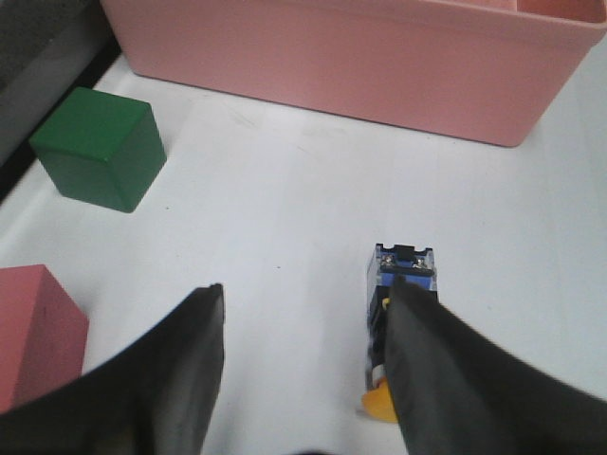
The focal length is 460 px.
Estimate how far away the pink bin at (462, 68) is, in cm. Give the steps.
True span ≈ 29.1 cm
Edge pixels: (137, 72), (572, 72)
Span in the image = 572 - 137 = 435 px
Depth = focal length · true span / span in the image = 460 · 29.1 / 435 = 30.8 cm
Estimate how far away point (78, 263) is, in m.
0.264
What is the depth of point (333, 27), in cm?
28.0
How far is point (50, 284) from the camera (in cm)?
20.1
